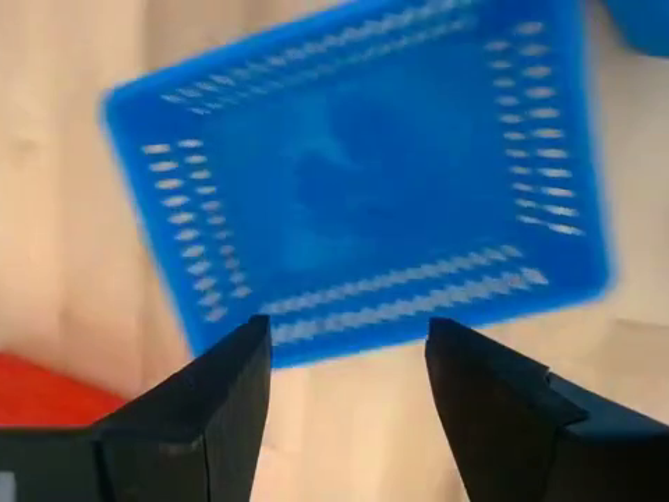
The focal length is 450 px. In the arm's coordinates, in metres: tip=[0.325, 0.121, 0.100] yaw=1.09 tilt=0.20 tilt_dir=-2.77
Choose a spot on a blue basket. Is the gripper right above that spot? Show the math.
Blue basket: pixel (372, 181)
Going straight down, the gripper lands at: (369, 244)
Offset right in the picture ≈ 0.001 m
Offset up in the picture ≈ 0.029 m
Picture right, in the arm's axes = (cos(yaw), sin(yaw)) = (cos(1.09), sin(1.09)) = (0.462, 0.887)
Picture up, in the arm's axes = (-sin(yaw), cos(yaw)) = (-0.887, 0.462)
Move = offset right × picture right + offset up × picture up = 0.001 × (0.462, 0.887) + 0.029 × (-0.887, 0.462) = (-0.025, 0.014) m
Target = tip + move = (0.325, 0.121) + (-0.025, 0.014) = (0.300, 0.135) m
Length of the move = √((-0.025)² + 0.014²) = 0.029 m
Lined up (within 0.02 m)? 0.029 ≥ 0.02, so no
